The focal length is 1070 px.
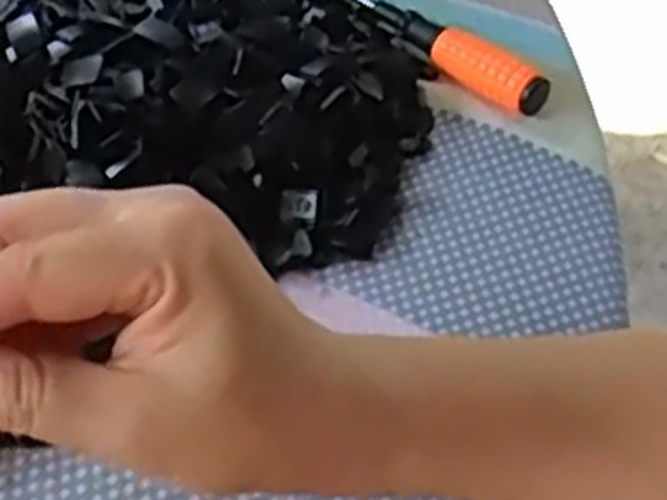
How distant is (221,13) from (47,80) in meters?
0.07

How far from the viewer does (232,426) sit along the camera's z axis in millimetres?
253

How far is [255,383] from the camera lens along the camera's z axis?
0.836 ft

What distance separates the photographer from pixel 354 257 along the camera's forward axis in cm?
41.1

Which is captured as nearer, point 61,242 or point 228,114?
point 61,242

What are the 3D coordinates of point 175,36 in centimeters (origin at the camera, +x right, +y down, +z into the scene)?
(-6.4, -8.6, 42.6)

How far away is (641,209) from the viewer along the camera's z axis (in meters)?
1.54

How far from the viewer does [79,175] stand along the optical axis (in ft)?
1.27

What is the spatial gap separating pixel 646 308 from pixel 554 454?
3.872ft

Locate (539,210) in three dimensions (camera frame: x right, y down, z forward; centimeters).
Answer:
(8.3, -1.6, 42.4)

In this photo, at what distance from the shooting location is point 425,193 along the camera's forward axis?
43.4 centimetres

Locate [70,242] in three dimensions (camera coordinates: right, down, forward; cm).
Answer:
(-5.9, -0.2, 24.5)

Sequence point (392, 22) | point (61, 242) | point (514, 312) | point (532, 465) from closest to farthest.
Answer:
point (61, 242) < point (532, 465) < point (514, 312) < point (392, 22)

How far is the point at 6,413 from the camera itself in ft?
0.81

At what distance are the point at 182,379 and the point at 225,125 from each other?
0.18 meters

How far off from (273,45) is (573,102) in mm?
136

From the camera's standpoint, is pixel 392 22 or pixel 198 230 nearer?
pixel 198 230

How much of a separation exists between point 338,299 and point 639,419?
0.13 m

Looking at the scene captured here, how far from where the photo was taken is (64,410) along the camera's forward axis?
0.814 feet

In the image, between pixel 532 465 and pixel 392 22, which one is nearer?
pixel 532 465

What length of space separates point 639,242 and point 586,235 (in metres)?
1.16

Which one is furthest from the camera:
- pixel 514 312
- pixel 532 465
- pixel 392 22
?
pixel 392 22

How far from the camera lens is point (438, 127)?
0.46 metres
